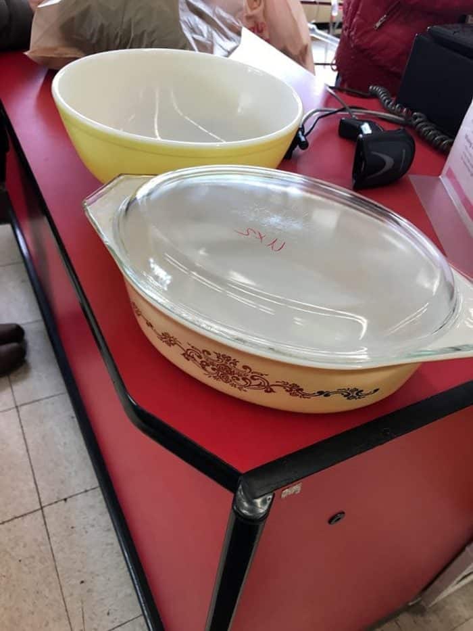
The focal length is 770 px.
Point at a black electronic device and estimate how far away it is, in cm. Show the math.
Location: (377, 152)
Opposite edges: (341, 118), (402, 175)
Apparent span = √((402 − 341)² + (175 − 118)²) = 83 px
Real span ≈ 9.1 cm
Distance from the camera = focal length × real span / apparent span = 770 × 9.1 / 83 = 84.4 cm
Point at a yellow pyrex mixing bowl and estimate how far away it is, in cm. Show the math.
Location: (173, 111)
Opposite edges: (56, 103), (299, 118)
Apparent span = √((299 − 56)² + (118 − 103)²) = 243 px
Real span ≈ 26.8 cm
Distance from the camera = focal length × real span / apparent span = 770 × 26.8 / 243 = 84.9 cm
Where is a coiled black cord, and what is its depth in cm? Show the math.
Location: (413, 120)
Opposite edges: (369, 86), (450, 147)
Apparent span = √((450 − 369)² + (147 − 86)²) = 101 px
Real span ≈ 12.8 cm
Distance from the camera = focal length × real span / apparent span = 770 × 12.8 / 101 = 97.6 cm
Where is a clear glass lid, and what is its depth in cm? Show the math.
Location: (284, 266)
Opposite edges: (114, 220), (455, 310)
Apparent span = √((455 − 114)² + (310 − 220)²) = 353 px
Real span ≈ 29.2 cm
Distance from the camera = focal length × real span / apparent span = 770 × 29.2 / 353 = 63.7 cm
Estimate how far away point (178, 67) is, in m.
0.878
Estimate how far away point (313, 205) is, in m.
0.692
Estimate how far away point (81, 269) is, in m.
0.714
